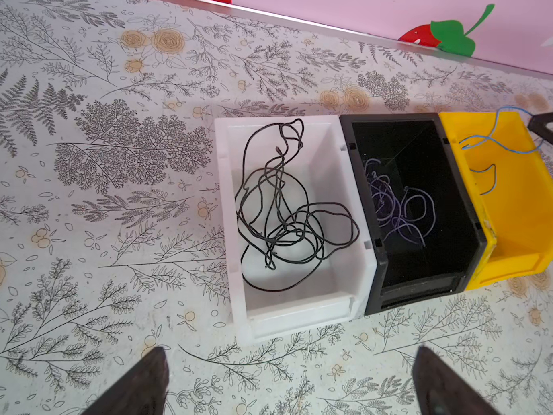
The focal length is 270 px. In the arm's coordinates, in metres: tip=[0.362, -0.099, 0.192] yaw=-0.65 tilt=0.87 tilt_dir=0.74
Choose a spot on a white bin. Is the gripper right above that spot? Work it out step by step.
White bin: pixel (351, 188)
Where the gripper would land: (253, 340)
Error right in the image ≈ 0.081 m
Error up in the image ≈ 0.120 m
Image right, in the arm's axes = (cos(yaw), sin(yaw)) = (cos(-0.65), sin(-0.65)) = (0.796, -0.605)
Image up, in the arm's axes = (-sin(yaw), cos(yaw)) = (0.605, 0.796)
Move = error right × image right + error up × image up = 0.081 × (0.796, -0.605) + 0.120 × (0.605, 0.796) = (0.137, 0.047) m
New position = tip + move = (0.362, -0.099) + (0.137, 0.047) = (0.499, -0.052) m
Distance to move = √(0.137² + 0.047²) = 0.145 m
Lined up (within 0.02 m)? 0.145 ≥ 0.02, so no
